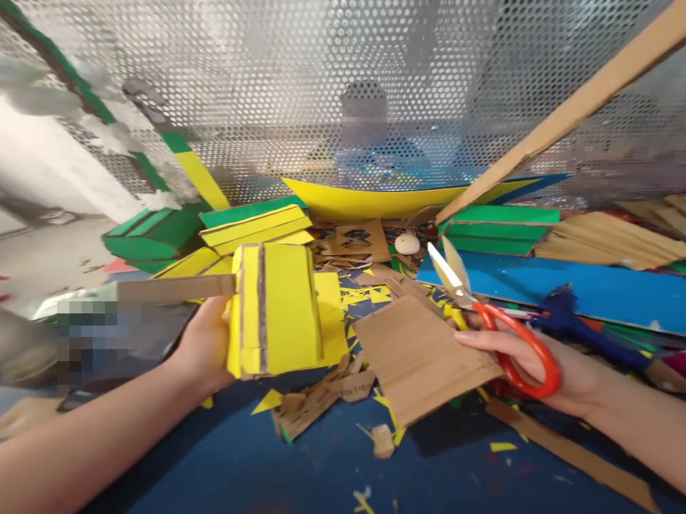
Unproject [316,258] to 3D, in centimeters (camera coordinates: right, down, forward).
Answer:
(-5.0, 0.4, 45.4)

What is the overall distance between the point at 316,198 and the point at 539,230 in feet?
1.237

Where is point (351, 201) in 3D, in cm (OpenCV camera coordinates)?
(1.7, -13.4, 40.9)

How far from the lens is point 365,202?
1.332ft

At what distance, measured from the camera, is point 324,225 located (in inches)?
21.10

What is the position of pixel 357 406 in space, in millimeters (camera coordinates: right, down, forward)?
(17, 210, 236)

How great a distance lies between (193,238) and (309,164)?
59.0cm

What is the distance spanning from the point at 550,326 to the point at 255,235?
0.469 m

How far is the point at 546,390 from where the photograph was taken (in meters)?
0.168

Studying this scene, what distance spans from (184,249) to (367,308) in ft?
1.104

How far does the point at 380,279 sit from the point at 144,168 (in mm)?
476

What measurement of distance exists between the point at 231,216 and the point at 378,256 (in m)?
0.299

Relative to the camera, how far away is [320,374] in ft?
0.873

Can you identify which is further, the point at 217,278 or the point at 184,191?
the point at 184,191

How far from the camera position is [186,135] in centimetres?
43.6

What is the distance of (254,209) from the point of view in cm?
45.8

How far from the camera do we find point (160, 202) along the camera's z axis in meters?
0.434

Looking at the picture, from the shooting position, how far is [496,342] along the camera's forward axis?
191 millimetres

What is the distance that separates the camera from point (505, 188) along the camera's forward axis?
1.266ft
